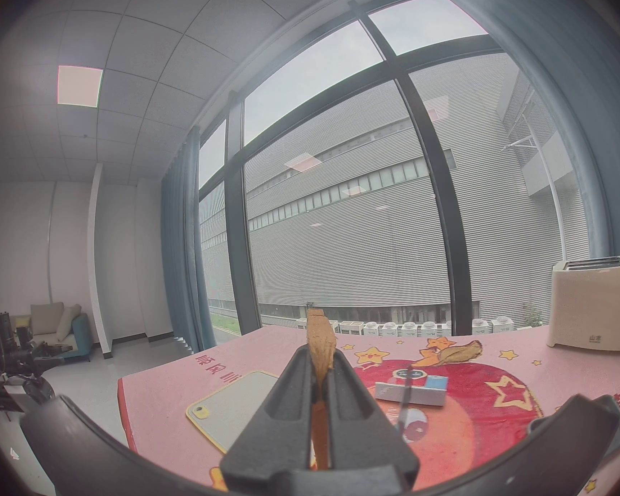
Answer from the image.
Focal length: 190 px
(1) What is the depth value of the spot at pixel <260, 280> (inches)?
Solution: 58.5 in.
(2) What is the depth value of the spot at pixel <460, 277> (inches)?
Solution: 21.7 in.
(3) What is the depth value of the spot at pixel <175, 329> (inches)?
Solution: 97.2 in.
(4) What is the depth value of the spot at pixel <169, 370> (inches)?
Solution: 15.0 in.
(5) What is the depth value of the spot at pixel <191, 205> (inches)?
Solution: 72.0 in.
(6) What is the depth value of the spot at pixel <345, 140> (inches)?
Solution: 38.8 in.
